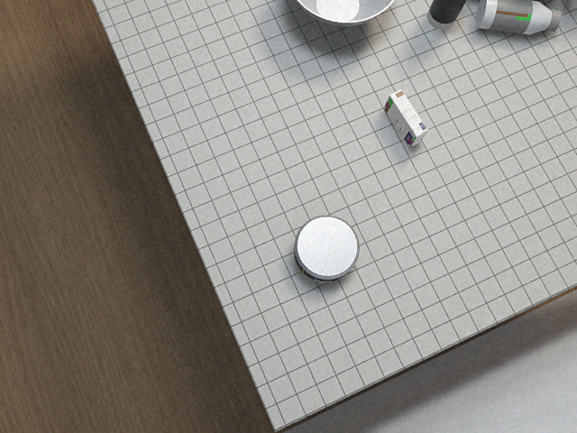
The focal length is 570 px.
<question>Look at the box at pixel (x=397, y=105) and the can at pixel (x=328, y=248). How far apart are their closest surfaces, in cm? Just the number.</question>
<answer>15.0</answer>
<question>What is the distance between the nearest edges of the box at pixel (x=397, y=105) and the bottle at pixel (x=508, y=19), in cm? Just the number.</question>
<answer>17.0</answer>
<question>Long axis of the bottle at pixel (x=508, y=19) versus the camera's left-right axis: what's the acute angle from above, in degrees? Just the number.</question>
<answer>7</answer>
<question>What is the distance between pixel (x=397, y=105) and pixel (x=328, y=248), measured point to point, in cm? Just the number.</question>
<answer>21.9</answer>
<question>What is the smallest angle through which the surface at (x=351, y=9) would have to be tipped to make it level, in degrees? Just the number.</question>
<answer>0</answer>
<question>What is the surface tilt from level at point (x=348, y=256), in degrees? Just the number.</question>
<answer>0</answer>
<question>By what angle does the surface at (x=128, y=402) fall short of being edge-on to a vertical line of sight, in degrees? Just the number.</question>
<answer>90</answer>
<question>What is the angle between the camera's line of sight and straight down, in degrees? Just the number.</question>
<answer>14</answer>
